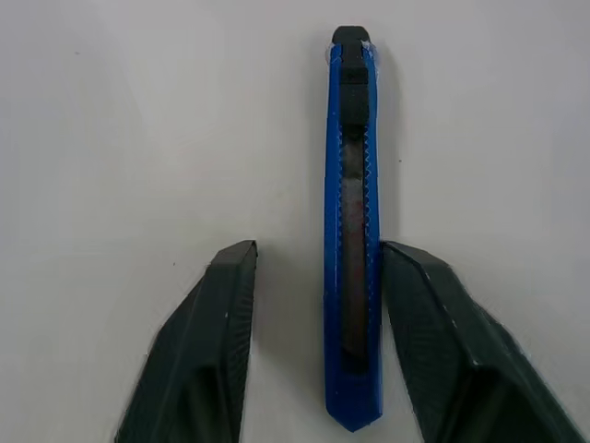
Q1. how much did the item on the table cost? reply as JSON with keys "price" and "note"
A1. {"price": null, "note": "can't tell the cost from a photo"}

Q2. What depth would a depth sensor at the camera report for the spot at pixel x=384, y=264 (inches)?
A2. 3.8 inches.

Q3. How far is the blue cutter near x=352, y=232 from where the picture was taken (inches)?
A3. 4.0 inches.

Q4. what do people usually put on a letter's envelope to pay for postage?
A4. a stamp

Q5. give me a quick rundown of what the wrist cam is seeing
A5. A blue utility knife with a black slider lies on a plain whitish surface. Two dark gripper fingers come in from the bottom edge, one on each side of the knife's lower half. Apart from a few tiny specks, the surface is otherwise empty.

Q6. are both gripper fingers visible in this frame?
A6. Yes, both fingers are in view.

